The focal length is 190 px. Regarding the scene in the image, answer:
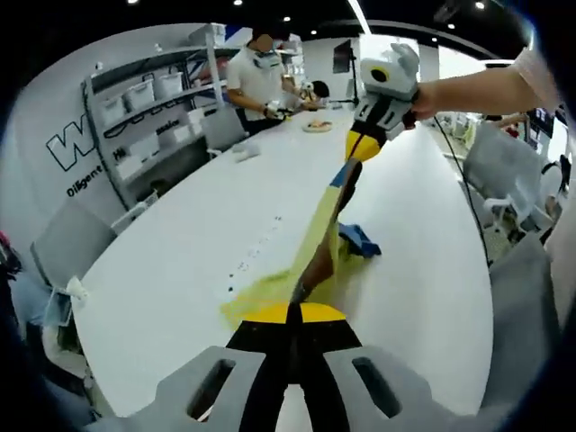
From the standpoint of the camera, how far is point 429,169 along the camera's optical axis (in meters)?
0.640

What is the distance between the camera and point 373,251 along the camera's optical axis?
1.223 feet

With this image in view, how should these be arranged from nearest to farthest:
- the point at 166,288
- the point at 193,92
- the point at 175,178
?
the point at 166,288
the point at 193,92
the point at 175,178

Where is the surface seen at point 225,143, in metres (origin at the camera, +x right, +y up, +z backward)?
(-0.730, 0.798, -1.914)

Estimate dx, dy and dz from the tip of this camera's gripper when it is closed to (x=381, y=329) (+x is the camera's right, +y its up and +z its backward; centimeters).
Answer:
(15.5, -14.4, -13.4)

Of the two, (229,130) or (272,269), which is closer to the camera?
(272,269)

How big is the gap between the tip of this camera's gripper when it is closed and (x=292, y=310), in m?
0.028

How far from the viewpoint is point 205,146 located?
2.365m

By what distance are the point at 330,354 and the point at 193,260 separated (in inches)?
17.87

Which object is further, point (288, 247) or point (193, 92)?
point (193, 92)

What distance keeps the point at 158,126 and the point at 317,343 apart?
274.1 centimetres

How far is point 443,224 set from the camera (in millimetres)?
411

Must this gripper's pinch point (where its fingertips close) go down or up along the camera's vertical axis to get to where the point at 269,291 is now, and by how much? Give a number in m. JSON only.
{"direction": "down", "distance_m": 0.091}

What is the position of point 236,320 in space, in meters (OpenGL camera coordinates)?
(-0.101, -0.191, -0.301)

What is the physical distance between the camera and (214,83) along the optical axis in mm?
1751

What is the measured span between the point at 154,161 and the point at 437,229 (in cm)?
212.6

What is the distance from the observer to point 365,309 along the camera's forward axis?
0.294 metres

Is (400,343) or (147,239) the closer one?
(400,343)

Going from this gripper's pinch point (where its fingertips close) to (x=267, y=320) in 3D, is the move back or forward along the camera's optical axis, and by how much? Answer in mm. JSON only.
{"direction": "back", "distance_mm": 41}

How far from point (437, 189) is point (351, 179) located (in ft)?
1.756

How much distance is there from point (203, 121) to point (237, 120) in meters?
0.411

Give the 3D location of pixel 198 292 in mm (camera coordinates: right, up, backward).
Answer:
(-200, -163, -352)

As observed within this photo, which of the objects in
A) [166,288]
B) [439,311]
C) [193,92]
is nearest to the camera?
[439,311]

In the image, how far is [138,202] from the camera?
1.706 meters

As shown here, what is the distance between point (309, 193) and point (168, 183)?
7.052ft

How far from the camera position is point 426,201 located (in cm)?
49.4

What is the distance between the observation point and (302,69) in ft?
11.943
